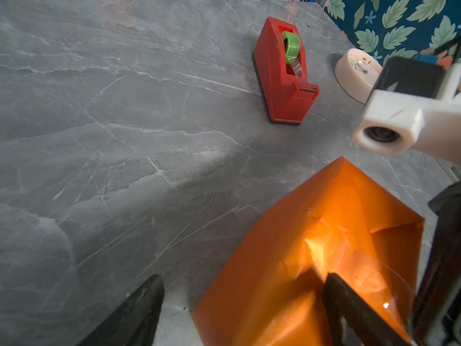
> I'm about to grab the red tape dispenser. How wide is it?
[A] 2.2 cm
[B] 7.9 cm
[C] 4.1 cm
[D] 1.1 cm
B
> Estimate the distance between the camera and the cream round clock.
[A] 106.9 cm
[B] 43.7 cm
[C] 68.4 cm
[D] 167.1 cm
B
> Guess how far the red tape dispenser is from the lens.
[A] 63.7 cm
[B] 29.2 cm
B
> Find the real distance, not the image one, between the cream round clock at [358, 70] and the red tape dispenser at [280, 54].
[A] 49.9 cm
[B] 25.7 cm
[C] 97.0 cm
B
